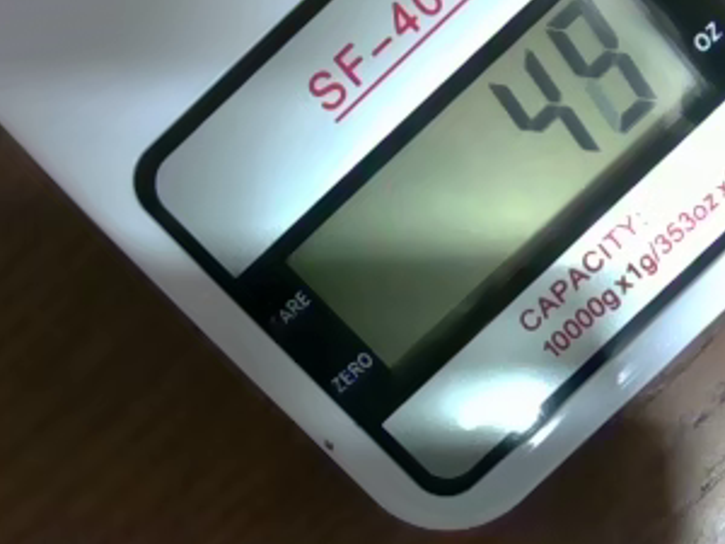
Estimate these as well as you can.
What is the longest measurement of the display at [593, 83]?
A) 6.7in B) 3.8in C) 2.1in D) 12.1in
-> C
